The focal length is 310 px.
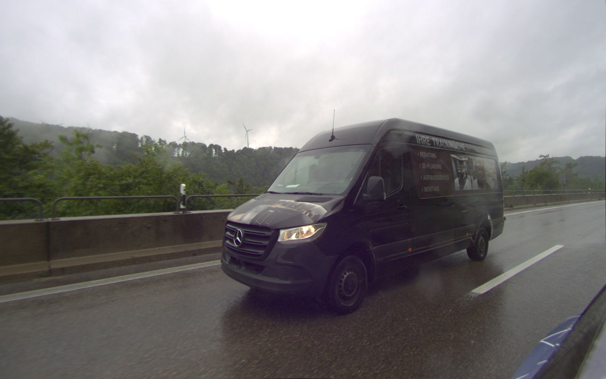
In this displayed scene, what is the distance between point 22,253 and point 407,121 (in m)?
6.82

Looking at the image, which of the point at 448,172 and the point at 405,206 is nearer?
the point at 405,206

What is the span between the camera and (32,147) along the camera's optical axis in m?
11.9

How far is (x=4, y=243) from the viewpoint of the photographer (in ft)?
17.3

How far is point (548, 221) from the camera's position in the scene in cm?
1391

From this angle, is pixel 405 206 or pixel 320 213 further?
pixel 405 206

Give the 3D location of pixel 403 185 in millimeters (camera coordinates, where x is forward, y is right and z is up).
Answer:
(4848, 1618, 3)

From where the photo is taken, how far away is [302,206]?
3908 millimetres

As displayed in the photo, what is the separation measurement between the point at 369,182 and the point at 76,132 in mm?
19765

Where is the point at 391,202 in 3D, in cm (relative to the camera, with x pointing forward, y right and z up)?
(409, 121, -21)

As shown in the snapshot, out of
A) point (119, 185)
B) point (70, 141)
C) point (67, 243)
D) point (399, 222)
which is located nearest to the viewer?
point (399, 222)

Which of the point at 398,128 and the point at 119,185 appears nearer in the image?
the point at 398,128

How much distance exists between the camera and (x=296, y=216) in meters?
3.67

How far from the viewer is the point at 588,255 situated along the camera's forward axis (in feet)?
22.6

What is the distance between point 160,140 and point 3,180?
5.90 metres

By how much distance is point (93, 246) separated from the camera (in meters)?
6.12

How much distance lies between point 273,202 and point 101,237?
13.2ft

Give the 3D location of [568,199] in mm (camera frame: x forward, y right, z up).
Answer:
(32126, 27632, -1321)

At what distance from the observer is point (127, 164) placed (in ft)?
40.0

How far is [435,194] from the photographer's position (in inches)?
203

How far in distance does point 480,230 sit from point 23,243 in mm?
8460

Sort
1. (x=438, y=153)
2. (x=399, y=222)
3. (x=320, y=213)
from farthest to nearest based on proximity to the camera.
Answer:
1. (x=438, y=153)
2. (x=399, y=222)
3. (x=320, y=213)

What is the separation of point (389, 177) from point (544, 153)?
67566 millimetres
